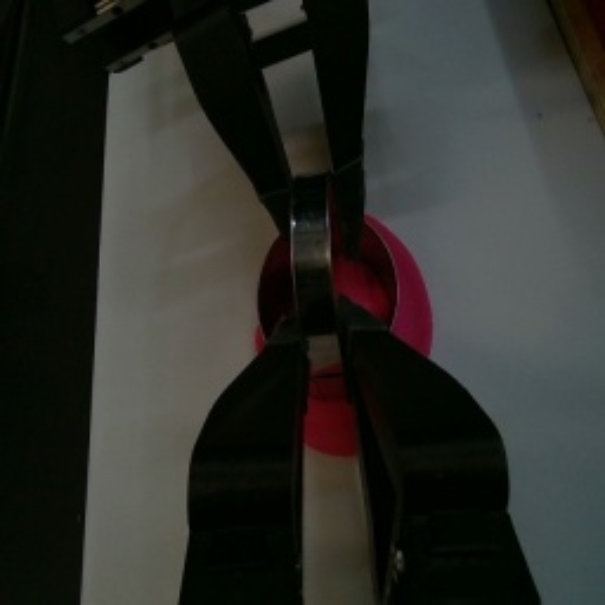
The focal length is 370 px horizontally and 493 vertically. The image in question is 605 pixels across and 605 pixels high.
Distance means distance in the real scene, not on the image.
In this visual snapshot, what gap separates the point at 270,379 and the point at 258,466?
2.9 cm

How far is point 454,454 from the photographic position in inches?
2.80

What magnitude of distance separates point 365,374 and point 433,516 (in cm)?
3.6

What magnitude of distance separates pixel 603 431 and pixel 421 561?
0.444 ft

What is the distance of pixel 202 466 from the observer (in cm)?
7.1

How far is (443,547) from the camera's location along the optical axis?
67mm

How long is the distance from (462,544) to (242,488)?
1.62 inches

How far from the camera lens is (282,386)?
3.81 inches

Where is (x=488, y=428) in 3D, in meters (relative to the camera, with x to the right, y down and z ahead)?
(0.038, 0.019, 0.075)

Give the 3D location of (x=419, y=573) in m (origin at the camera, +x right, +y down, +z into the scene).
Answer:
(0.021, 0.036, 0.066)

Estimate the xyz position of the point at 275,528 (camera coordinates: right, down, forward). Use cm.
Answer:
(-0.5, 3.2, 7.0)

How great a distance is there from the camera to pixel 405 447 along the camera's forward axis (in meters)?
0.073

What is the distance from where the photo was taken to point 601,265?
166mm

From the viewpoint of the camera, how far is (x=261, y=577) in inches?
2.54

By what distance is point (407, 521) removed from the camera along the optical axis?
71mm

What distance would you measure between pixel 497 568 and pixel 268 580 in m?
0.040

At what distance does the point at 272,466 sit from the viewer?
0.071 meters

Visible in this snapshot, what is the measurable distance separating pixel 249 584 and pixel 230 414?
0.028m
